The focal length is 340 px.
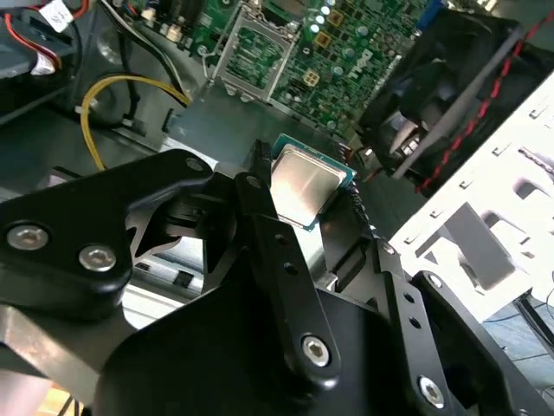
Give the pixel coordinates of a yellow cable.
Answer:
(111,79)

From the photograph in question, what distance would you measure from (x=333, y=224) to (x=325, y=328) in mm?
81

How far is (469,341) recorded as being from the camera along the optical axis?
9.4 centimetres

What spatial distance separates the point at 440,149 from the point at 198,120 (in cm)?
14.4

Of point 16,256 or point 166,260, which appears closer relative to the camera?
point 16,256

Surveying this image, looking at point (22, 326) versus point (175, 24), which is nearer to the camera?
point (22, 326)

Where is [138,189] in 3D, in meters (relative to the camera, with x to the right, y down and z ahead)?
(-0.035, -0.004, 0.087)

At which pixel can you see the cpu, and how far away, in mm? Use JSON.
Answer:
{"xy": [305, 181], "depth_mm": 148}

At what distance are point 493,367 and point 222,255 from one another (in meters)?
0.08

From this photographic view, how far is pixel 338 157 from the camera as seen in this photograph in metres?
0.30

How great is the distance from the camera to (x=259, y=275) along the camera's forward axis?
0.08 meters

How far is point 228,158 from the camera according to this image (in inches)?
7.78

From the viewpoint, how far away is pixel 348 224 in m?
0.14

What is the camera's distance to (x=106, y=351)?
0.198 feet

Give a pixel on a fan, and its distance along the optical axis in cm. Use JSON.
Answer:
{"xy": [450, 78], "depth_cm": 19.4}

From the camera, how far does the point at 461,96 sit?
16.7 cm

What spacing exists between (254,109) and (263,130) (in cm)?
3.6

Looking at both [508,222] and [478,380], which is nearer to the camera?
[478,380]

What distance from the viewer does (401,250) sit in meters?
0.20

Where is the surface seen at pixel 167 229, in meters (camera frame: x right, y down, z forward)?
(-0.033, 0.007, 0.104)
